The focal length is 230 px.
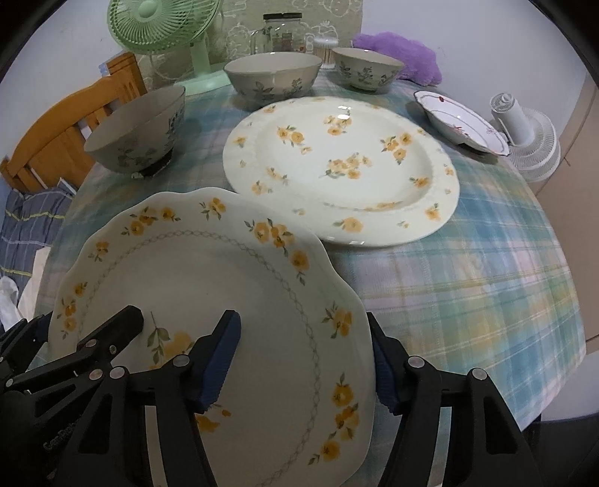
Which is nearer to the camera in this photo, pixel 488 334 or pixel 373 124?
pixel 488 334

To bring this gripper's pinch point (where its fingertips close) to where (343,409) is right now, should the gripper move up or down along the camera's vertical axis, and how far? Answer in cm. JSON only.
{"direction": "down", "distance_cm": 3.0}

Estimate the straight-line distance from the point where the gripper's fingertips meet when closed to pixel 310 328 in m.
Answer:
0.020

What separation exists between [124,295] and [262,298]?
4.00 inches

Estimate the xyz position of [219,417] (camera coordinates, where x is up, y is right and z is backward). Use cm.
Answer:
(-8.8, -4.3, -9.9)

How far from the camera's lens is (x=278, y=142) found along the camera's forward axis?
200mm

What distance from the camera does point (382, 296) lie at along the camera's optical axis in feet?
0.477

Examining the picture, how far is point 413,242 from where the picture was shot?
0.165 m

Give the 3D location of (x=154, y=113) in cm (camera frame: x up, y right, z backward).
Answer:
(17.0, -17.0, -19.6)

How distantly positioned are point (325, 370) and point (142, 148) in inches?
8.80

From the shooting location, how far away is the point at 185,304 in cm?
12.8

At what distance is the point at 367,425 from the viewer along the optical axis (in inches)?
2.92

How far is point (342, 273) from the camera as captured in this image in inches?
6.02

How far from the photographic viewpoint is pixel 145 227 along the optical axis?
13.3 cm

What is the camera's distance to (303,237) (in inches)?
4.56

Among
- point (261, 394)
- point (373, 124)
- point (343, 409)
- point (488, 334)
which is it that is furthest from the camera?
point (373, 124)

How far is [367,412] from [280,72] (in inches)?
11.31

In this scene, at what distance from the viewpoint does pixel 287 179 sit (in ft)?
0.590

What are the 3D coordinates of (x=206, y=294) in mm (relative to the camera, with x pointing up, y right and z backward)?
(-23, -55, -130)

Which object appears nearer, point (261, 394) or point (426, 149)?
point (261, 394)

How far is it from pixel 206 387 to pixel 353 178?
0.186 metres

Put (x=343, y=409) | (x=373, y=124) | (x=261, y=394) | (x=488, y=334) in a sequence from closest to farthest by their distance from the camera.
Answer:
(x=343, y=409)
(x=261, y=394)
(x=488, y=334)
(x=373, y=124)

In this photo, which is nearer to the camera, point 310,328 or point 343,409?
point 343,409

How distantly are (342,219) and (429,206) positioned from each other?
2.69 inches

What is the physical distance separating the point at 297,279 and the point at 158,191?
0.174 m

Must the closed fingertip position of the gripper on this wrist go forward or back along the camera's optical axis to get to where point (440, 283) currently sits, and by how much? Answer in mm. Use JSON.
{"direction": "forward", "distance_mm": 20}

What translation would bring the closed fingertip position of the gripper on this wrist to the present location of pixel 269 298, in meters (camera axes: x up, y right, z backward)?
(0.014, -0.016, 0.006)
